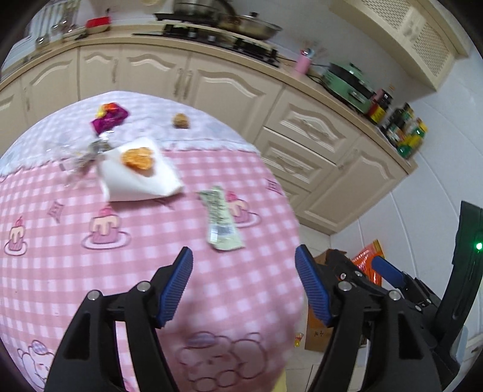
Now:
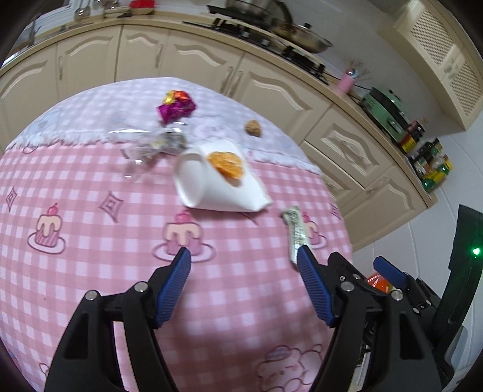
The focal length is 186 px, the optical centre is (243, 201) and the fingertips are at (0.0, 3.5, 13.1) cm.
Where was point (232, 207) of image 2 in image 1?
[143, 195]
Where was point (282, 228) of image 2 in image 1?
[200, 209]
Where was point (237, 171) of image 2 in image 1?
[149, 162]
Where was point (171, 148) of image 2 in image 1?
[97, 155]
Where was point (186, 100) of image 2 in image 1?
[115, 110]
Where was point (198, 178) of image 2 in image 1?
[106, 175]
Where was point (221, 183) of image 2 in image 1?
[128, 175]
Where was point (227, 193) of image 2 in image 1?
[134, 183]
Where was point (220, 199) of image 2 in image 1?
[127, 189]
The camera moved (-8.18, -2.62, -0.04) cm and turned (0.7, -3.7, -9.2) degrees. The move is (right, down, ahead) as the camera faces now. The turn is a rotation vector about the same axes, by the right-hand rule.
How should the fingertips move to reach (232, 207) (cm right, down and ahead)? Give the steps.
Match in image 1: (143, 195)
Lens distortion: too large to triangulate
Depth by eye ≈ 18.0 cm
Right of the camera = (x - centre x) * depth / focal length = (232 - 243) * 18.0 / 186 = -1.1 cm
Down from the camera = (y - centre y) * depth / focal length = (207 - 201) * 18.0 / 186 = 0.6 cm
Offset = (right, down, depth) - fingertips = (-1.1, 0.6, 18.0) - (0.0, 3.5, 13.1) = (-1.1, -2.9, 4.9) cm
Between the fingers? no
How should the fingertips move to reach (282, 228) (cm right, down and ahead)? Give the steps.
Match in image 1: (200, 209)
Lens distortion: small
Corrected for the turn = (200, 209) rotated by (-0.7, 3.7, 9.2) degrees = (212, 205)
Shift in x = 212 - 282 = -70 px
Pixels from centre = 212 - 243 = -31 px
Depth = (focal length * move right - pixels from centre * move ahead) / shift = (186 * (-8.18) - (-31) * (-0.04)) / (-70) = (-1521.48 - 1.24) / (-70) = -1522.72 / (-70) = 21.8 cm
Right of the camera ≈ 4.7 cm
Down from the camera ≈ 3.1 cm
Offset = (right, down, depth) - fingertips = (4.7, 3.1, 21.8) - (0.0, 3.5, 13.1) = (4.7, -0.4, 8.7) cm
Between the fingers? no
